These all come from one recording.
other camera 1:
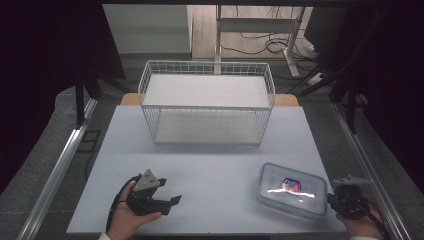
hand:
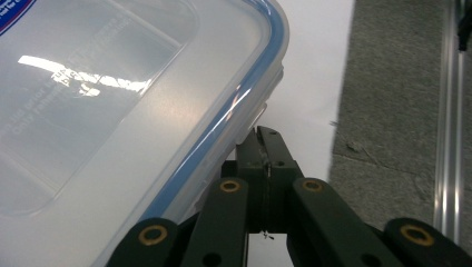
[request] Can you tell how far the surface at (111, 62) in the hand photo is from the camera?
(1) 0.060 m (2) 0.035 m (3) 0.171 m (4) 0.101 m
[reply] 3
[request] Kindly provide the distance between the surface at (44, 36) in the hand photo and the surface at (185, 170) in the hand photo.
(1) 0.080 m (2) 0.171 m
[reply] 2
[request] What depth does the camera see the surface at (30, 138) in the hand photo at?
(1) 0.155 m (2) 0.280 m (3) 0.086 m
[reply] 1
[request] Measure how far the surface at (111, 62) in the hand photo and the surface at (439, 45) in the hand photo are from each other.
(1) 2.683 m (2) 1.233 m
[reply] 2
